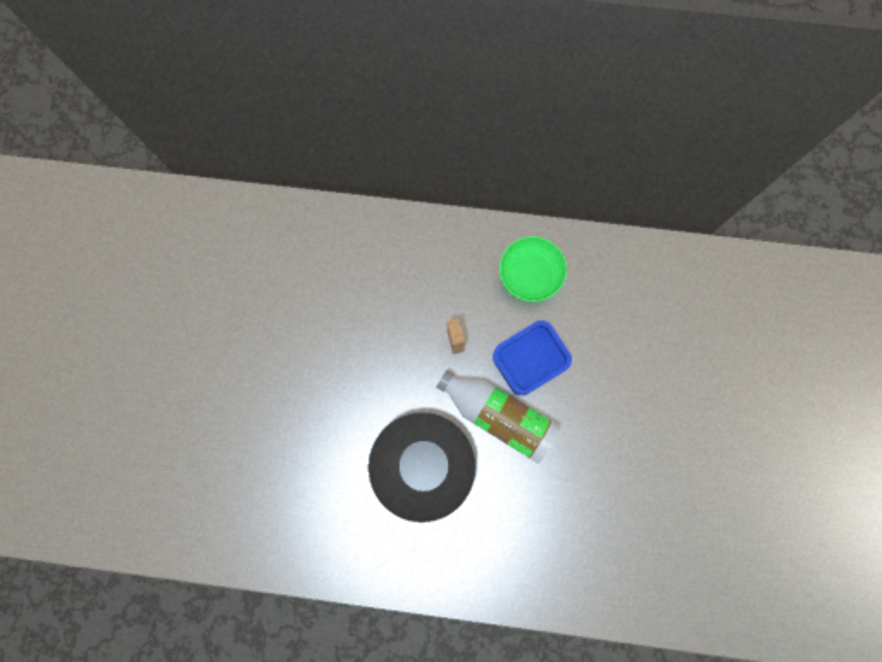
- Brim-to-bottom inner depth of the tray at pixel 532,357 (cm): 2
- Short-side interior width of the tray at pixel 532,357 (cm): 7
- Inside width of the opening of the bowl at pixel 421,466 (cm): 15
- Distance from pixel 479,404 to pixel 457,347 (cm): 9
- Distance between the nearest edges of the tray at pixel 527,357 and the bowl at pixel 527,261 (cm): 3
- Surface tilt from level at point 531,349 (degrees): 0
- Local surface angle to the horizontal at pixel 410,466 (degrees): 0
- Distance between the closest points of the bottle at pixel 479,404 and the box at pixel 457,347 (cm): 3
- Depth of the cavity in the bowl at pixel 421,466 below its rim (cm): 6
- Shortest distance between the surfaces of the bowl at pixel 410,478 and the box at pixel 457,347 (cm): 9
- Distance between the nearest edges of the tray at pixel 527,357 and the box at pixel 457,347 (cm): 4
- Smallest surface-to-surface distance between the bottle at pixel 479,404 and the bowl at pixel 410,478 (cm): 2
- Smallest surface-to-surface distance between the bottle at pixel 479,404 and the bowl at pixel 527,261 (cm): 13
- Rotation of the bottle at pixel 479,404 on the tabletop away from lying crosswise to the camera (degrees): 32
